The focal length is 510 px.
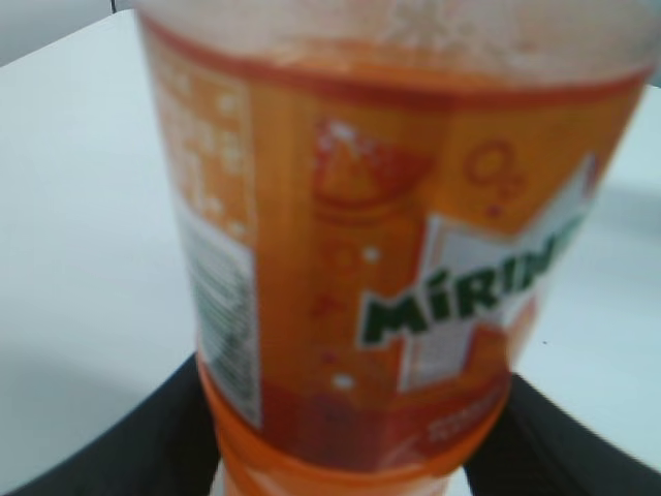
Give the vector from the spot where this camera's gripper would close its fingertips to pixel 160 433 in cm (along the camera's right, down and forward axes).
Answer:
(-3.0, -0.3, -3.8)

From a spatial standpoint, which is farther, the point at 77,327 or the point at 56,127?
the point at 56,127

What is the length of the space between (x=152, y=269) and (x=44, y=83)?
0.23 m

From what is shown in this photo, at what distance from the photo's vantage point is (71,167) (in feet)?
1.00

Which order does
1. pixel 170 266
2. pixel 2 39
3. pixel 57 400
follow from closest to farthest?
pixel 57 400 → pixel 170 266 → pixel 2 39

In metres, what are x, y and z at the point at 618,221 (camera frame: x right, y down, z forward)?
(0.168, -0.006, 0.299)

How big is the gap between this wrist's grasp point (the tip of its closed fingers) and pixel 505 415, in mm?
41

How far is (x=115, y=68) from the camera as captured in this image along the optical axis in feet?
1.39

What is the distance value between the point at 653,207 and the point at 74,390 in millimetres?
325

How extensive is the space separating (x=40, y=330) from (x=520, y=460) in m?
0.20

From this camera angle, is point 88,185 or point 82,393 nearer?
point 82,393

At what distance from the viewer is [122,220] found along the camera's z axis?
27.1 cm

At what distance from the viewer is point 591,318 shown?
0.24 meters

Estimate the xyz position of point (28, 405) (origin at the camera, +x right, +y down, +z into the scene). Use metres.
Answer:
(-0.109, 0.063, 0.185)

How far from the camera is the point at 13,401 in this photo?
186mm

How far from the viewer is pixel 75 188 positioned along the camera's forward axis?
0.951ft

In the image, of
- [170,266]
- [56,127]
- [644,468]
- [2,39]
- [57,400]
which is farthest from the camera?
[2,39]

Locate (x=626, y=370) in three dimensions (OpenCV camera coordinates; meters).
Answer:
(0.124, 0.059, 0.216)

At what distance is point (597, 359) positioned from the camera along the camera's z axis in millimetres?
219

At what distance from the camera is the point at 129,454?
76mm

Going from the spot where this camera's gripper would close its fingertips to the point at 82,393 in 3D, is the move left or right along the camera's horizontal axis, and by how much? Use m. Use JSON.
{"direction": "left", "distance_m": 0.095}

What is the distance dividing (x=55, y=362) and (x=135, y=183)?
0.13 meters

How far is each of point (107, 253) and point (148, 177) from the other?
71 mm

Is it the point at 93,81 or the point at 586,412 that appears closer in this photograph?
the point at 586,412

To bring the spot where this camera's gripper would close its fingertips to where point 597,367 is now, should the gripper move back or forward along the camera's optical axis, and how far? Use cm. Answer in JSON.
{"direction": "forward", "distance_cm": 9.6}

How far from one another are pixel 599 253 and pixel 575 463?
23.1 centimetres

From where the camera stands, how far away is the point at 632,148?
1.213 feet
